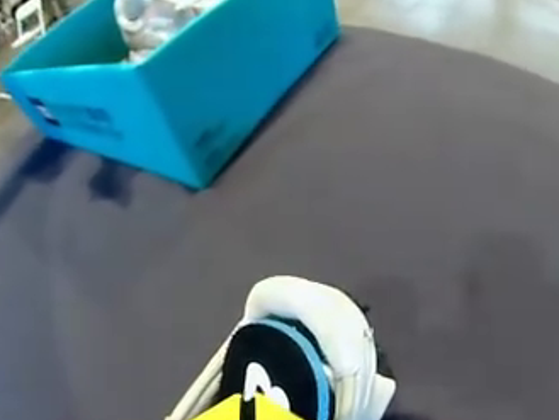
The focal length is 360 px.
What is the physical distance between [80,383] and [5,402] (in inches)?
4.29

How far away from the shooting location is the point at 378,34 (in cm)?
43.9

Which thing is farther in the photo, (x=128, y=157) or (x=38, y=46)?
(x=38, y=46)

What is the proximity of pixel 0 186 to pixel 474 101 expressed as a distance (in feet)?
2.177

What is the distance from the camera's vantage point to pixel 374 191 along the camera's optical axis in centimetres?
28.7

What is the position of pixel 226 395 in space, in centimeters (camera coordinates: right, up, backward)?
(-2.1, -7.7, -13.4)

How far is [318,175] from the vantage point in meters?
0.307

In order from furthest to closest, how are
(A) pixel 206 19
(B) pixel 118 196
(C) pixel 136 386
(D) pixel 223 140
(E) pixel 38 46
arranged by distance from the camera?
(E) pixel 38 46 > (B) pixel 118 196 > (D) pixel 223 140 > (A) pixel 206 19 > (C) pixel 136 386

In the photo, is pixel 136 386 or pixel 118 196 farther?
pixel 118 196

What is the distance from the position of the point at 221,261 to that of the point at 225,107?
0.443 feet

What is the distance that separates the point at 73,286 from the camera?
0.294 metres

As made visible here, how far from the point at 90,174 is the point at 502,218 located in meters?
0.428

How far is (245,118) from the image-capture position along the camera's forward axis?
0.337 m

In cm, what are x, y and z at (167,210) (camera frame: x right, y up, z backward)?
(-10.4, 0.2, -32.1)

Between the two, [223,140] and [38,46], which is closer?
[223,140]

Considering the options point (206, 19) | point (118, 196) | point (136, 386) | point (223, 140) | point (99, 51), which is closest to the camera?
point (136, 386)

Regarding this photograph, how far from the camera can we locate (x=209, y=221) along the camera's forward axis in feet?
0.990

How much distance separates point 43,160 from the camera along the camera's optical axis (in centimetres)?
44.3

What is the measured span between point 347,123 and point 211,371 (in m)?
0.270

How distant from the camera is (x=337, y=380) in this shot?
11.3 cm

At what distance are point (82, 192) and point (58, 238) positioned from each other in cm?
6.2

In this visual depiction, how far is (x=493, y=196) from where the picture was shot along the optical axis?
0.262m

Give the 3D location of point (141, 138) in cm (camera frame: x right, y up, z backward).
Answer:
(-12.1, 6.7, -30.0)
